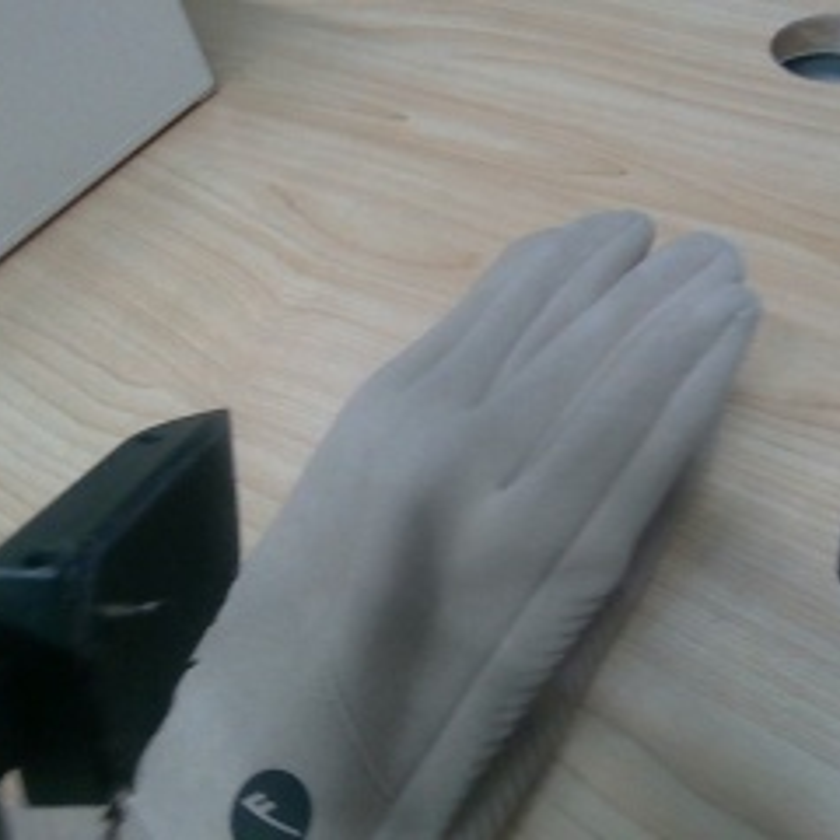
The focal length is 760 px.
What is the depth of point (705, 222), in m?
0.26
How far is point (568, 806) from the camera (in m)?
0.16
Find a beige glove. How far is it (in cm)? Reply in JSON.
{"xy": [435, 565], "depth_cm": 16.7}
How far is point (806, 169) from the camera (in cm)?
26.3
